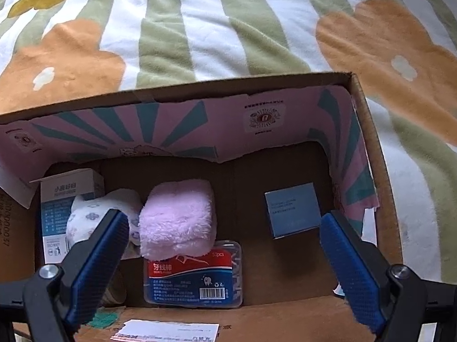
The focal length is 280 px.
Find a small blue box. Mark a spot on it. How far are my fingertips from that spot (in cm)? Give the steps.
Where the fingertips would meet: at (223, 217), depth ≈ 12.9 cm
Small blue box: at (290, 210), depth ≈ 19.0 cm
Forward = object depth - fingertip depth = 19.0 - 12.9 = 6.1 cm
Right of the fingertips ≈ 4.8 cm
Down from the fingertips ≈ 1.3 cm
Distance = √(forward² + right² + down²) = √(6.1² + 4.8² + 1.3²) = 7.9 cm
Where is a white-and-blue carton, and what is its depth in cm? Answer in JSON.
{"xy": [59, 208], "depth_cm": 22.4}
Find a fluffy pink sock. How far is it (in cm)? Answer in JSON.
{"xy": [177, 224], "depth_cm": 17.2}
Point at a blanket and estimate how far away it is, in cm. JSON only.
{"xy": [267, 14], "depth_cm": 37.6}
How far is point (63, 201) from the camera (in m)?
0.226
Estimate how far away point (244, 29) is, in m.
0.352
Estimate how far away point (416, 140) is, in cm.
24.2
